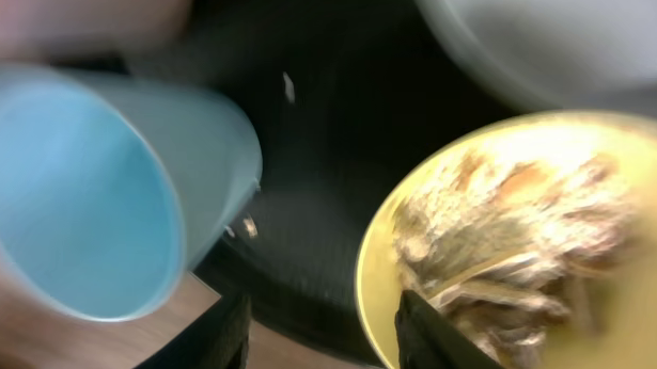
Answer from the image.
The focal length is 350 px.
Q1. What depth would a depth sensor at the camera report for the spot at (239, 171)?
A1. around 16.0 cm

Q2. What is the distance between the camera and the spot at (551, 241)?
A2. around 13.9 cm

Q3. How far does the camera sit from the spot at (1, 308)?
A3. around 28.2 cm

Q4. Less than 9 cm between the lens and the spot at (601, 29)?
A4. no

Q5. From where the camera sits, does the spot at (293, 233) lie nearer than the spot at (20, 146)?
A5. no

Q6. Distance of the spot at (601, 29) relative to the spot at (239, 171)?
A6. around 16.0 cm

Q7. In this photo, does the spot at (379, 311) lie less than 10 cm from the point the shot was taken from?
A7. no

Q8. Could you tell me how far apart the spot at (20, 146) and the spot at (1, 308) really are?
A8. around 25.6 cm

